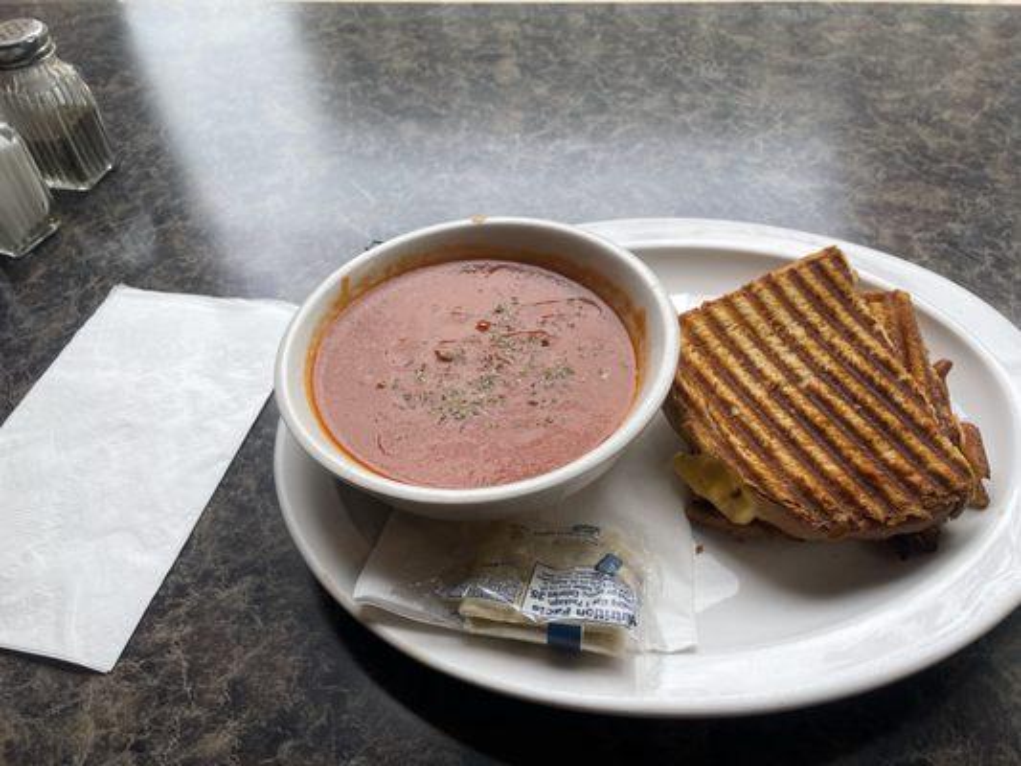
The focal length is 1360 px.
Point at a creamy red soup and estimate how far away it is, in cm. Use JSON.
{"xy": [474, 372], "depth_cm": 46.9}
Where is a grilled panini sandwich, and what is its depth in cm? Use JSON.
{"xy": [813, 412], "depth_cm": 46.1}
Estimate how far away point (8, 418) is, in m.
0.531
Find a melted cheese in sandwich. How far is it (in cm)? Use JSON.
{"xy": [717, 487], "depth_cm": 45.4}
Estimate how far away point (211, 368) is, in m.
0.546
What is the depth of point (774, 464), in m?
0.450
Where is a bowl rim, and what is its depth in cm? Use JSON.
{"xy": [477, 493], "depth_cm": 41.9}
